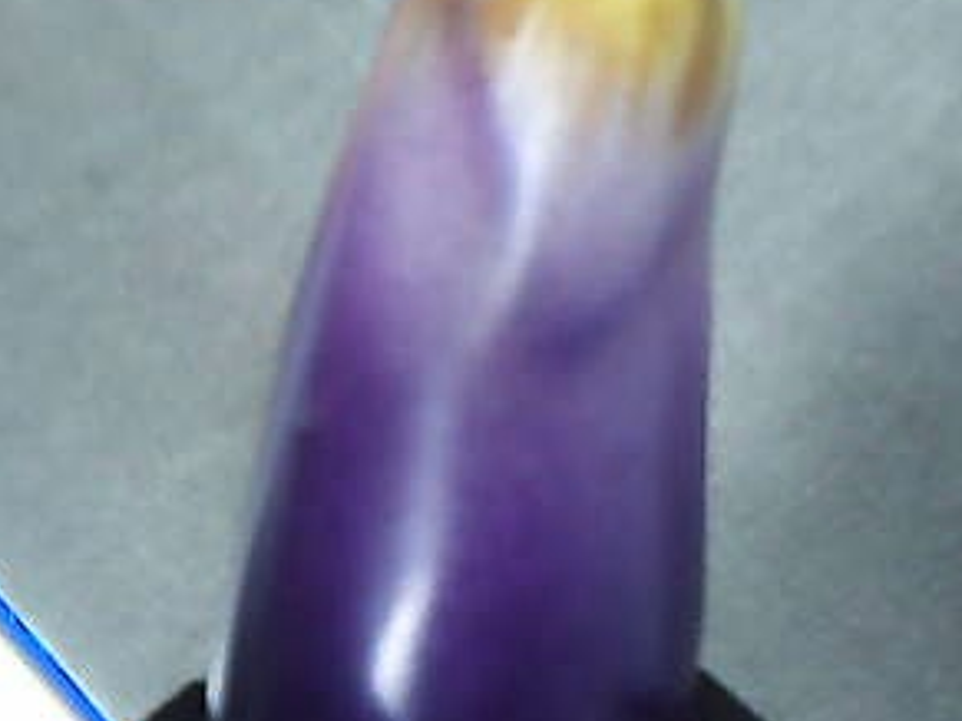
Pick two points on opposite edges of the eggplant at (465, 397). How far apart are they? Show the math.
True span ~ 2.7 cm
Opposite edges: (278, 388), (704, 410)
Span in pixels = sqrt((704 - 278)**2 + (410 - 388)**2) = 427 px
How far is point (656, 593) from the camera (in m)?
0.09
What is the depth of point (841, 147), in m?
0.36
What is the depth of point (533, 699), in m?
0.09
